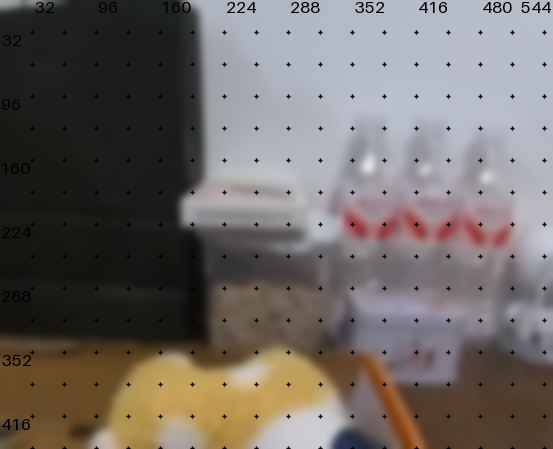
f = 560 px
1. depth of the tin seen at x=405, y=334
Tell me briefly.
Approximately 46.1 centimetres.
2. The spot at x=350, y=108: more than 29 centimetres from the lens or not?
yep
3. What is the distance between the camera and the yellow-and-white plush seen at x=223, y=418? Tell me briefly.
Looks like 21.9 centimetres.
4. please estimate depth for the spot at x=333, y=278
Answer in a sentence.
It's about 53.9 centimetres away.
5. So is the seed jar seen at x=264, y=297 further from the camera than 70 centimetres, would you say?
nope
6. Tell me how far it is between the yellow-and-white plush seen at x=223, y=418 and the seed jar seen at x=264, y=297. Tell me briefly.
Straight line: 24.6 centimetres.
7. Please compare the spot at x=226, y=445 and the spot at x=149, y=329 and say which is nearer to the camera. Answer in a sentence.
The spot at x=226, y=445 is in front.
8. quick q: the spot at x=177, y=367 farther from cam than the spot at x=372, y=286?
nope
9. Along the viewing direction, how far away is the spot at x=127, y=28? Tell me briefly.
44.6 centimetres from the camera.
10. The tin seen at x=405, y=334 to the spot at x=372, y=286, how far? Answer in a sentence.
They're about 8.6 centimetres apart.
